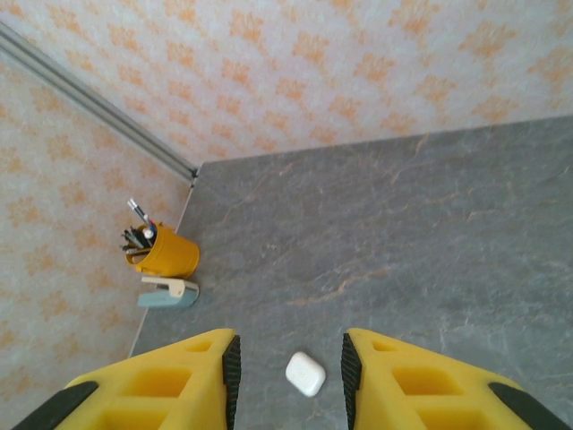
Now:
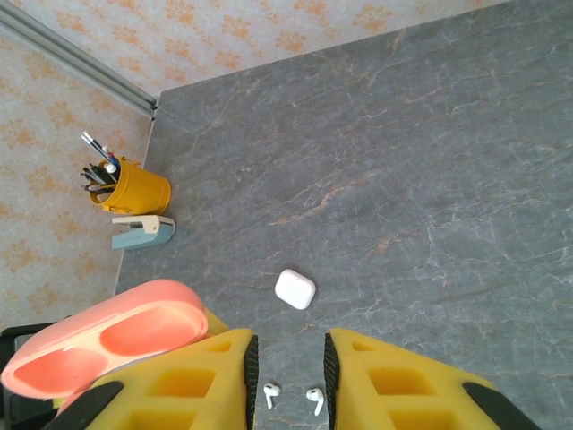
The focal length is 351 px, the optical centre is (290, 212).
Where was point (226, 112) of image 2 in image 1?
[259, 189]
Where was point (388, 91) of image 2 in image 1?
[409, 190]
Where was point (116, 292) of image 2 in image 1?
[134, 349]
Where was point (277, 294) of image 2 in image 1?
[287, 376]
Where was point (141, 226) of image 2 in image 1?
[167, 288]
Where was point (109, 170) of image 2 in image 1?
[147, 235]
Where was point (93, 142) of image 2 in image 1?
[137, 208]
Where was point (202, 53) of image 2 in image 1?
[243, 136]
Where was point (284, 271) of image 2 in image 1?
[296, 354]
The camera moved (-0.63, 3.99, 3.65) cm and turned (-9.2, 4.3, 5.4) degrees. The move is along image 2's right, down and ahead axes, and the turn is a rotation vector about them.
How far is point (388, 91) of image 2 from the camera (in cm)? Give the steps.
In image 1: (409, 190)
Lens distortion: small
Without the rotation = (409, 190) rotated by (9.2, -4.3, -5.4) degrees = (378, 124)
Parallax in y = 124 − 91 = 33 px
Pixels from centre = 124 − 212 = -88 px
Depth = (focal length × move down − pixels from centre × move ahead) ÷ parallax = (351 × 3.99 − (-88) × 3.65) ÷ 33 = (1400.49 − (-321.2)) ÷ 33 = 1721.69 ÷ 33 = 52.2 cm
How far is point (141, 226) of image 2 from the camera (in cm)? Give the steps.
In image 1: (167, 288)
Lens distortion: small
Without the rotation = (167, 288) rotated by (9.2, -4.3, -5.4) degrees = (145, 244)
Parallax in y = 244 − 226 = 18 px
Pixels from centre = 244 − 212 = 32 px
Depth = (focal length × move down − pixels from centre × move ahead) ÷ parallax = (351 × 3.99 − 32 × 3.65) ÷ 18 = (1400.49 − 116.8) ÷ 18 = 1283.69 ÷ 18 = 71.3 cm
